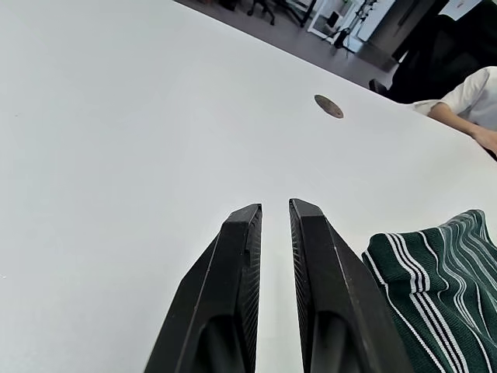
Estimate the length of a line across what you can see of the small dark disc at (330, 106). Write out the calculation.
Physical span ≈ 6.0 cm
Edge pixels: (315, 94), (342, 117)
Span in the image = sqrt((342 - 315)^2 + (117 - 94)^2) = 35 px
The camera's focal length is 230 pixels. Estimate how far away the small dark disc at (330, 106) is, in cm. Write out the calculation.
Depth = focal length * physical span / span in the image = 230 * 6.0 / 35 = 39.4 cm
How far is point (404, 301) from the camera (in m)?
0.175
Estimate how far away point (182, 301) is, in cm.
5.9
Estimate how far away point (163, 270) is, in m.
0.136
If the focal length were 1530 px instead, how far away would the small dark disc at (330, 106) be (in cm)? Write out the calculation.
Depth = focal length * physical span / span in the image = 1530 * 6.0 / 35 = 262.3 cm
